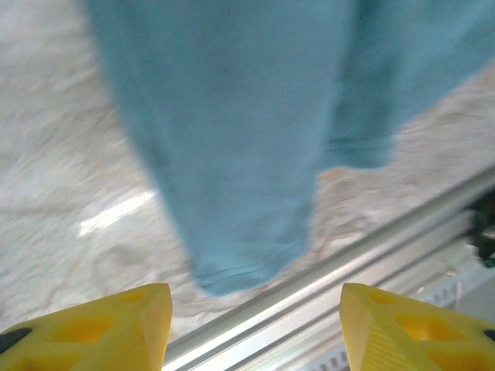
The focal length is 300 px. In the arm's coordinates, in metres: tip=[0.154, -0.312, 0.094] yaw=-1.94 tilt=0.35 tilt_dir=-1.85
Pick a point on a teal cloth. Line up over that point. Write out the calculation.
Teal cloth: at (246, 97)
Where the gripper would land: (202, 192)
Offset right in the picture ≈ 0.025 m
Offset up in the picture ≈ 0.048 m
Picture right, in the arm's axes = (cos(yaw), sin(yaw)) = (cos(-1.94), sin(-1.94)) = (-0.361, -0.933)
Picture up, in the arm's axes = (-sin(yaw), cos(yaw)) = (0.933, -0.361)
Move = offset right · picture right + offset up · picture up = 0.025 · (-0.361, -0.933) + 0.048 · (0.933, -0.361) = (0.036, -0.041) m
Target = tip + move = (0.154, -0.312) + (0.036, -0.041) = (0.190, -0.353) m
Distance to move = √(0.036² + (-0.041)²) = 0.055 m
Lined up already (within 0.02 m)? 0.055 ≥ 0.02, so no
